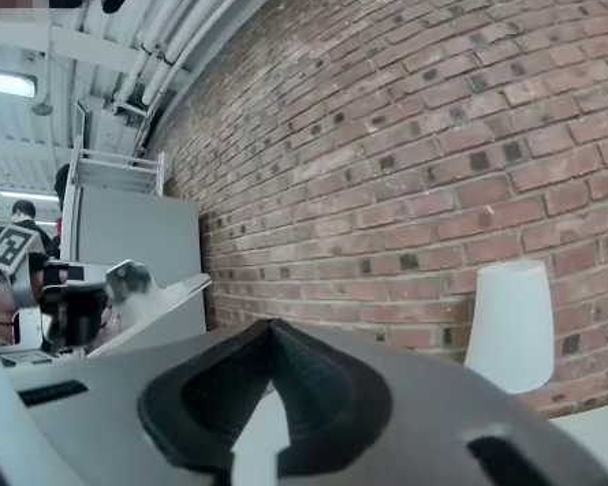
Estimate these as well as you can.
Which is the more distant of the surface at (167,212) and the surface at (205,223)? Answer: surface at (205,223)
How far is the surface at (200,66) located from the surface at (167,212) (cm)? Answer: 125.8
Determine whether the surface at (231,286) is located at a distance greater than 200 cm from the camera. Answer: No.
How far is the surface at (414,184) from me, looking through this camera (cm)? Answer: 44.4
